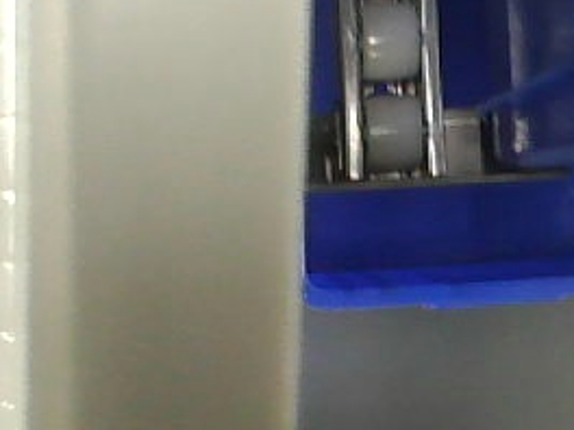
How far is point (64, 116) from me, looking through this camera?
About 7 centimeters
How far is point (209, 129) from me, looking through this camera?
About 7 centimeters
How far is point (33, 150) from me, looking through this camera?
About 7 centimeters
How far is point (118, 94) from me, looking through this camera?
About 7 centimeters
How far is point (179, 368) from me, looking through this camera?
About 7 centimeters
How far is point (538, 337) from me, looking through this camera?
About 99 centimeters
